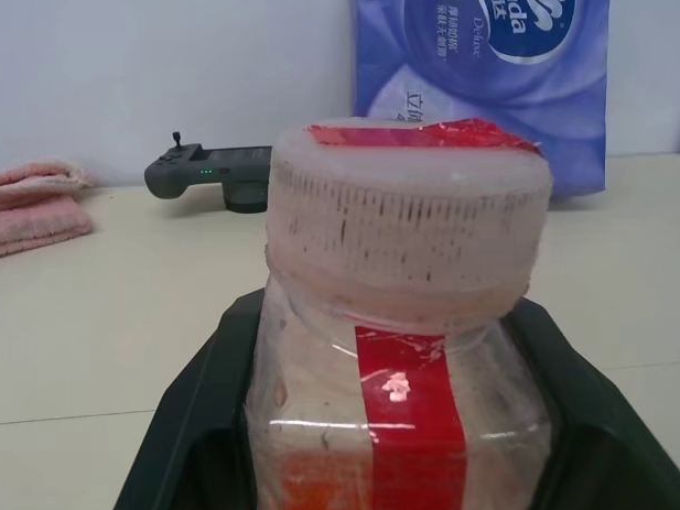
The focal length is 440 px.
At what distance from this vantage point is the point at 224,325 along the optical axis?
0.073 meters

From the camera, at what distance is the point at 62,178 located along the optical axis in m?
0.471

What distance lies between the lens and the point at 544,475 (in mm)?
63

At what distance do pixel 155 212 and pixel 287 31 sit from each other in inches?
9.65

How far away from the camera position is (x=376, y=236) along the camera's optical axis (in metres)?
0.056

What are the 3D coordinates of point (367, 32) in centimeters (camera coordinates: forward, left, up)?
(39.1, -2.5, 20.1)

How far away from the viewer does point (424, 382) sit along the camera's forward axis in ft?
0.199

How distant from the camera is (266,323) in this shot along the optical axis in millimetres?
70

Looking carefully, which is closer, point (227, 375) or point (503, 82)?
point (227, 375)

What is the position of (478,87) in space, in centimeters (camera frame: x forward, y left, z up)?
(39.4, -12.6, 15.2)

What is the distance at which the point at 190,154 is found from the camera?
0.445 m

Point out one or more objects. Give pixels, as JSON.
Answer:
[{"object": "pinkish-red cap", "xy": [410, 208]}]

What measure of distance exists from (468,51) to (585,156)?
145 millimetres

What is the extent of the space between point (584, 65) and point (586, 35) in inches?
1.02

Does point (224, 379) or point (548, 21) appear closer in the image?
point (224, 379)

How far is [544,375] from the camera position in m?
0.064

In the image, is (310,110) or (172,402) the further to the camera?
(310,110)

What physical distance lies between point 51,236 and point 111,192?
0.132 metres
